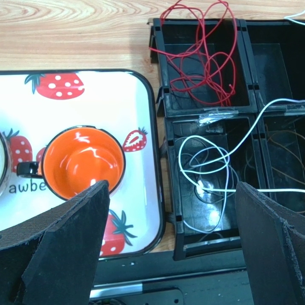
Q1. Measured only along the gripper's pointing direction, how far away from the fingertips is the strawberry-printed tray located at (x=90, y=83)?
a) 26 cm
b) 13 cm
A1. a

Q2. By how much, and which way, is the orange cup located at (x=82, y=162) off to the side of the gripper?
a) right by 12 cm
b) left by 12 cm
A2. b

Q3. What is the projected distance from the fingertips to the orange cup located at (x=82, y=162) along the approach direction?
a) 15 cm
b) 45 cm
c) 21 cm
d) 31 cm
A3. a

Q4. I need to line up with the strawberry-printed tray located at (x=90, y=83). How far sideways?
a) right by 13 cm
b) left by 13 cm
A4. b

